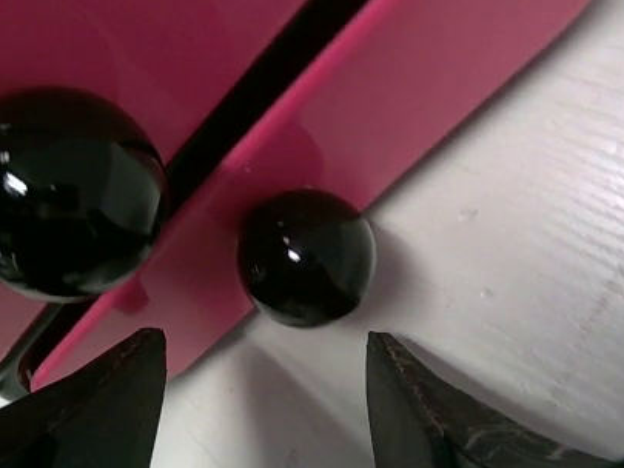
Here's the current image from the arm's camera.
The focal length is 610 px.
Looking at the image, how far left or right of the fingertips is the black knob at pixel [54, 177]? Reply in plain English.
It's 1.0 inches to the left.

